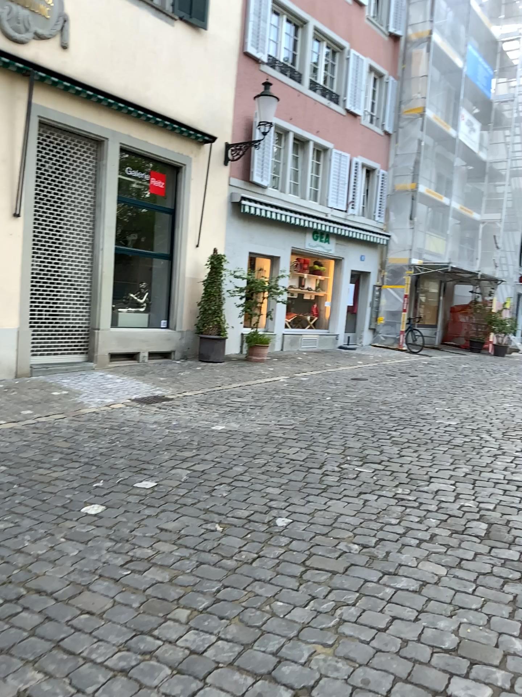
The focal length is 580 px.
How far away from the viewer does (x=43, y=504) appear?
12.6 ft

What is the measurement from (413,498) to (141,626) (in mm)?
2169

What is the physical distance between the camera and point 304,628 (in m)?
2.36

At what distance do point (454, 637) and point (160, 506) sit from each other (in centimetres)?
205

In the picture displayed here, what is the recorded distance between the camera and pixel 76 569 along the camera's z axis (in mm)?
2918

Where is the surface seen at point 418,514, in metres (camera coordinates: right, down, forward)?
(0.98, 1.05, 3.63)

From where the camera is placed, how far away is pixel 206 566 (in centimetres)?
293

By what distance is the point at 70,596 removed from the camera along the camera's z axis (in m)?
2.65

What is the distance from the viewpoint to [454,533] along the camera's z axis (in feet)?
10.9

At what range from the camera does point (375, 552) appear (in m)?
3.07

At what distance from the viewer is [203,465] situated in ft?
15.5

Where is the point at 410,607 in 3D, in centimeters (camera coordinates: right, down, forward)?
(65, 114, 253)

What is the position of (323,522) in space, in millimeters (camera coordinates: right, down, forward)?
(370, 1062, 3498)

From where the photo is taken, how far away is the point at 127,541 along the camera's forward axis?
3.23 meters
